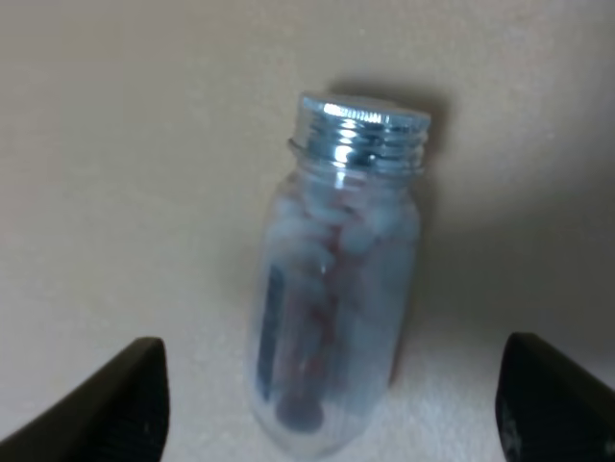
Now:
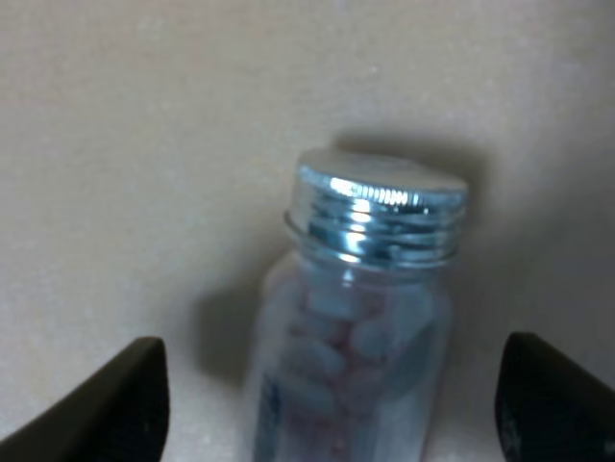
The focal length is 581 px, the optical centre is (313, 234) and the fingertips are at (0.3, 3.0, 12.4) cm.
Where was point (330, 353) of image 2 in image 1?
[323, 246]
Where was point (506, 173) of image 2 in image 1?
[465, 115]
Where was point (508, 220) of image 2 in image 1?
[468, 151]
